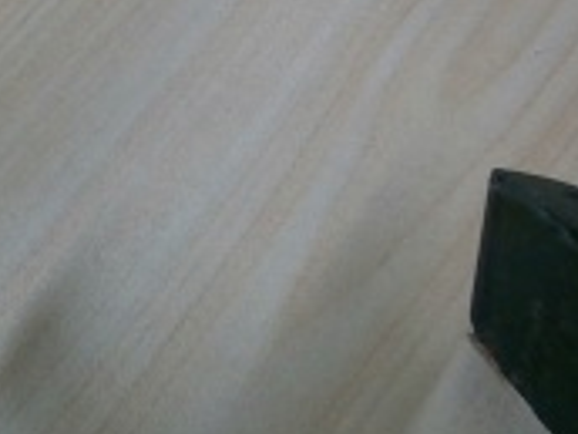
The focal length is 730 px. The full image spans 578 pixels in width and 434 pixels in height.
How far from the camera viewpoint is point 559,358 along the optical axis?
0.286 ft

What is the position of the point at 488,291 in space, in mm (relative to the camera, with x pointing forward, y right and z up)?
(99, 24, -9)

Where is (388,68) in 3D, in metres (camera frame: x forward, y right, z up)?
(0.135, 0.017, 0.027)

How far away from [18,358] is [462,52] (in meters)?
0.09

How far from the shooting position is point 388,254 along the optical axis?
0.12 m

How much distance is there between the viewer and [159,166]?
4.99 inches

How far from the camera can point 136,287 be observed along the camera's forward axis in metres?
0.12

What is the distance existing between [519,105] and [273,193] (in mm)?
45

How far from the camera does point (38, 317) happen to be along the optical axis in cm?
11.7

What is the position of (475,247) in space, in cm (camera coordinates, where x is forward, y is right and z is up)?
(12.6, 2.9, -0.5)

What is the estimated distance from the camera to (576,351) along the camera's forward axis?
8.4 cm

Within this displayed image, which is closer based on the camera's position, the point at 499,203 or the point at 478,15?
the point at 499,203

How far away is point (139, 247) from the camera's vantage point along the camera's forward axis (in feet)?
0.40

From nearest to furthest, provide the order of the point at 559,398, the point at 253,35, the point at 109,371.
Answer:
the point at 559,398 → the point at 109,371 → the point at 253,35

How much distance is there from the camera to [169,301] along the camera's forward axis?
119 millimetres

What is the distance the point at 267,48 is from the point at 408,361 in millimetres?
59

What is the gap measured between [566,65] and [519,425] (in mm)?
62

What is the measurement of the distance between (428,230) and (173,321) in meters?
0.04

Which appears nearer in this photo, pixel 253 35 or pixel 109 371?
pixel 109 371

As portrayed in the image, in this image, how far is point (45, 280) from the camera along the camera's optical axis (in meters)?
0.12

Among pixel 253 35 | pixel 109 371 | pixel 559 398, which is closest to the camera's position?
pixel 559 398

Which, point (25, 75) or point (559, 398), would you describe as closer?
point (559, 398)
